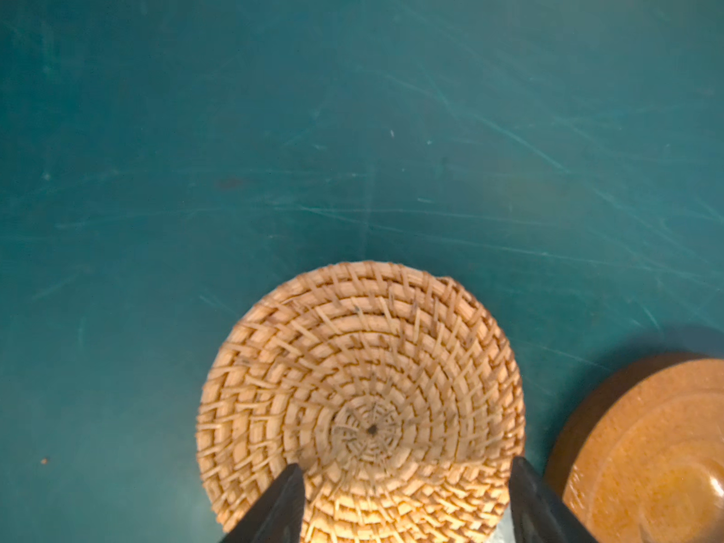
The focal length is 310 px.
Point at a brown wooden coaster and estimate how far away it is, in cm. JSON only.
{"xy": [687, 456], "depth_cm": 11.0}
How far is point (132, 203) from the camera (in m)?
0.093
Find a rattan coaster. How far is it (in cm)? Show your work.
Position in the image: (363, 379)
Opposite edges: (201, 402), (523, 402)
Span in the image = 523 - 201 = 322 px
Physical span ≈ 9.4 cm
Depth = focal length × physical span / span in the image = 310 × 9.4 / 322 = 9.0 cm
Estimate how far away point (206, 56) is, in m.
0.092
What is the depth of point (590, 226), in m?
0.109
